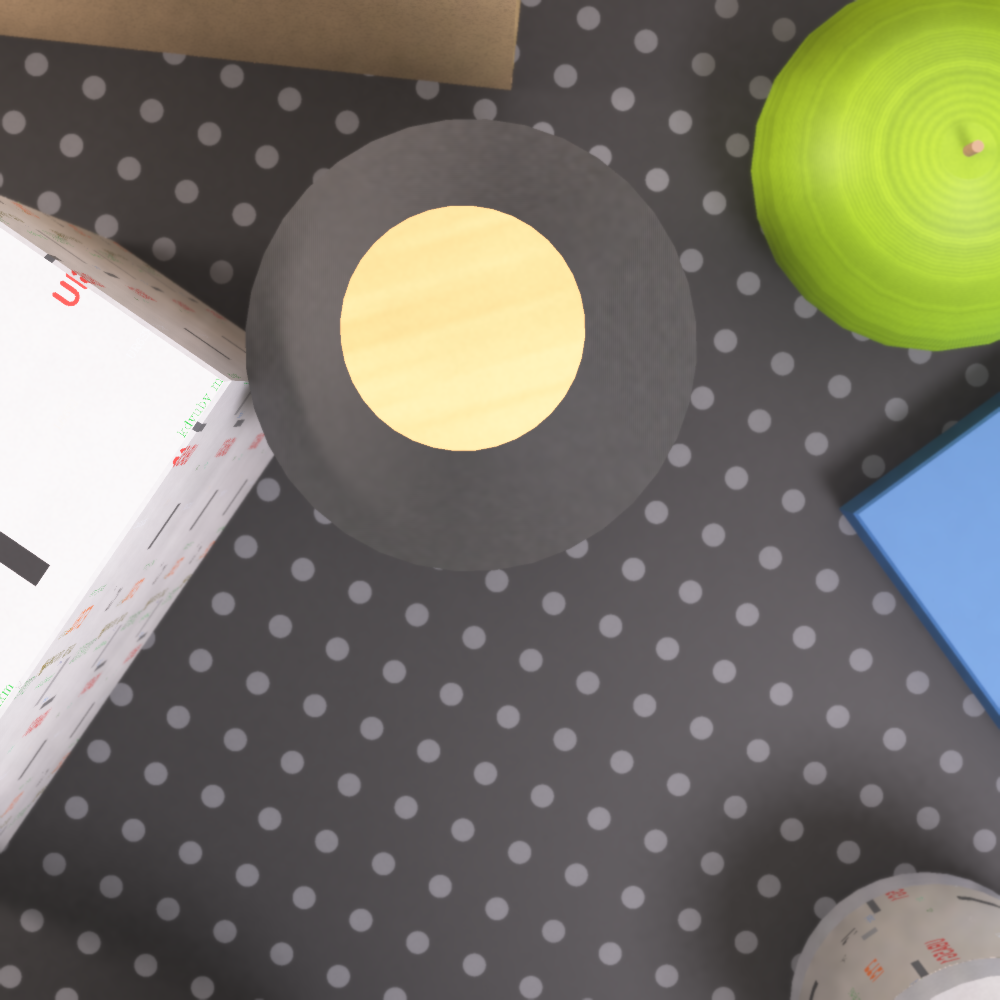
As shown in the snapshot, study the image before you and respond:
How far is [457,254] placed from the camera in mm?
308

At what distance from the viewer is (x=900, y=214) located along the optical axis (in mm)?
535

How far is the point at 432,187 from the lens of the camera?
0.392 meters

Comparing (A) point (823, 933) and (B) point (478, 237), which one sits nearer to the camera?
(B) point (478, 237)

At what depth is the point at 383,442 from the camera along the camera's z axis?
38.3 cm

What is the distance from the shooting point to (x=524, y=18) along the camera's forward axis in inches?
23.85

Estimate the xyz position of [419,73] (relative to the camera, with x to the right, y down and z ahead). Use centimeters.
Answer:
(-1.9, -10.0, 59.3)

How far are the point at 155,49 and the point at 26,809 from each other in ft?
0.603

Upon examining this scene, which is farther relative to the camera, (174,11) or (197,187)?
(197,187)

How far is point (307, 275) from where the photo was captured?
1.311ft

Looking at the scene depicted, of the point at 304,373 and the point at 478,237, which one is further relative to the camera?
the point at 304,373

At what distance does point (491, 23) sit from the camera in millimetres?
501

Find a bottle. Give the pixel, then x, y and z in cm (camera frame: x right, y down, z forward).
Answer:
(471, 345), at (-0.3, -1.9, 30.9)

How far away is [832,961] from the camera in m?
0.581

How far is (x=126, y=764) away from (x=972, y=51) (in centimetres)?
26.1

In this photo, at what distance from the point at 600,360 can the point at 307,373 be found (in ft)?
0.155

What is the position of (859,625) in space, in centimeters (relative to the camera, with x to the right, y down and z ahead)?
(8.7, 3.1, 61.2)

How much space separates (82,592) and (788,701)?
256mm
